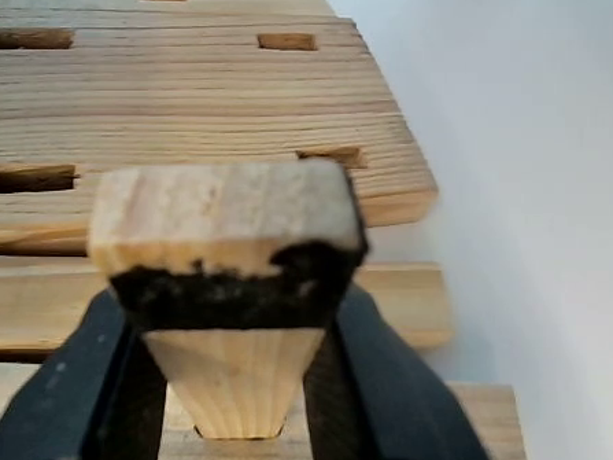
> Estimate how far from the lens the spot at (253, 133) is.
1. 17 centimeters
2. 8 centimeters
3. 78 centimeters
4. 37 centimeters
1. 17 centimeters
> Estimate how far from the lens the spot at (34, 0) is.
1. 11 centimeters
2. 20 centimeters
2. 20 centimeters
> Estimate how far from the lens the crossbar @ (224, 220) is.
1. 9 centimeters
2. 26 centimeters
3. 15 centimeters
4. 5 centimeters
4. 5 centimeters
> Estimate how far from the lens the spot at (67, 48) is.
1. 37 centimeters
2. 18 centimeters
2. 18 centimeters
